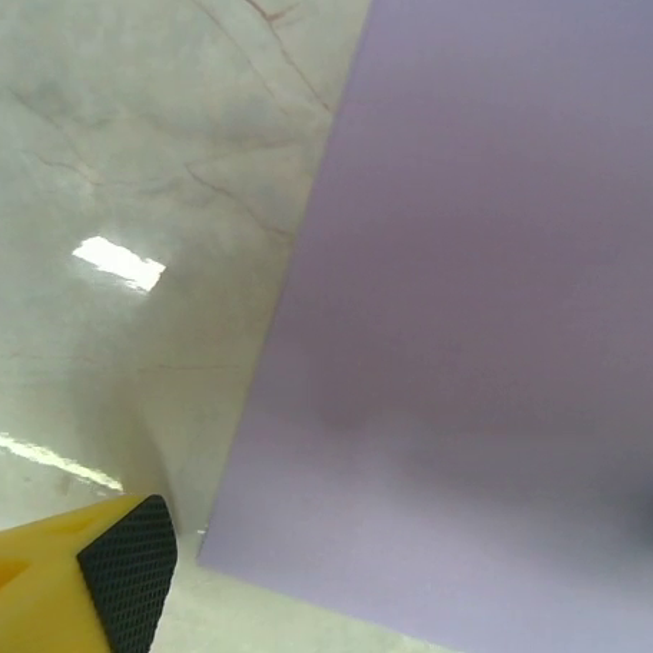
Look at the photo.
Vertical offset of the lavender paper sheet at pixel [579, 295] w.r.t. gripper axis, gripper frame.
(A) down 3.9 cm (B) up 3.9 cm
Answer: (B) up 3.9 cm
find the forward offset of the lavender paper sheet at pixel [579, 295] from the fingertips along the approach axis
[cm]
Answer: 0.6 cm
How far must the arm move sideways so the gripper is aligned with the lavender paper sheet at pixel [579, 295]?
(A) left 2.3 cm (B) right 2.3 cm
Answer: (B) right 2.3 cm
